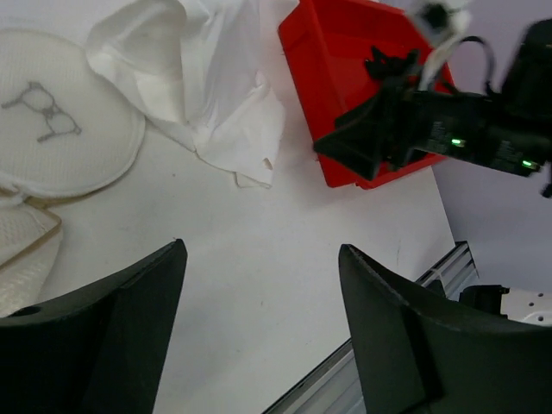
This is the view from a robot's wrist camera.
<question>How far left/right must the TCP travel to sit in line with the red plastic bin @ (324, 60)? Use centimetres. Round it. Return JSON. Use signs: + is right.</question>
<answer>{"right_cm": 7}</answer>
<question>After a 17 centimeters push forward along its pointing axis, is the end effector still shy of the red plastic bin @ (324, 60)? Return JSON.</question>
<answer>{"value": true}</answer>
